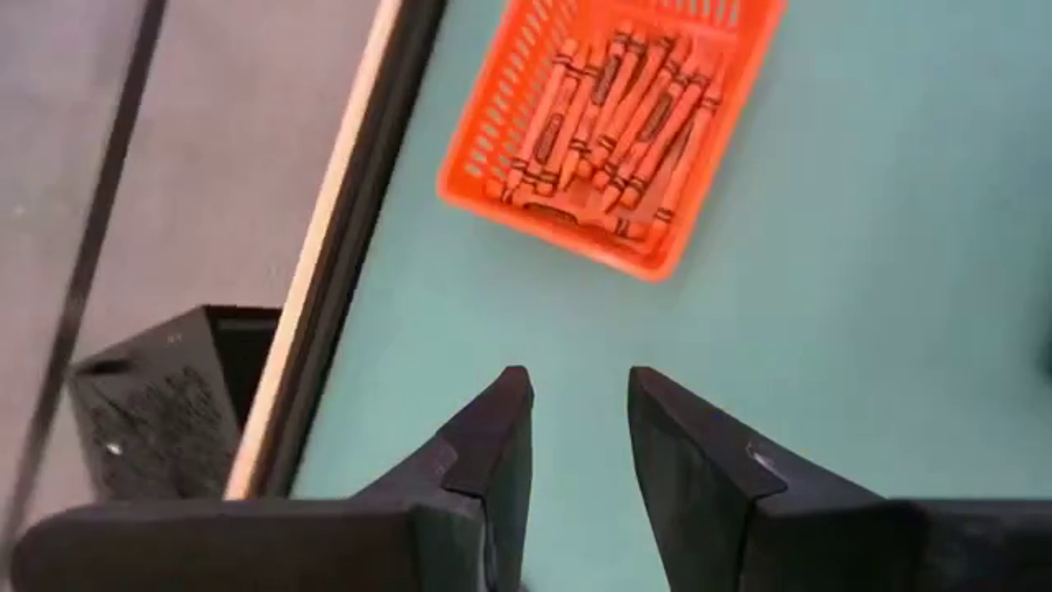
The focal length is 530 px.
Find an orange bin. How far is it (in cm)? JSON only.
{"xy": [600, 124], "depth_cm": 28.9}
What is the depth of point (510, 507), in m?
0.075
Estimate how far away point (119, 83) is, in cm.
139.8
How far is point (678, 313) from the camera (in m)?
0.284
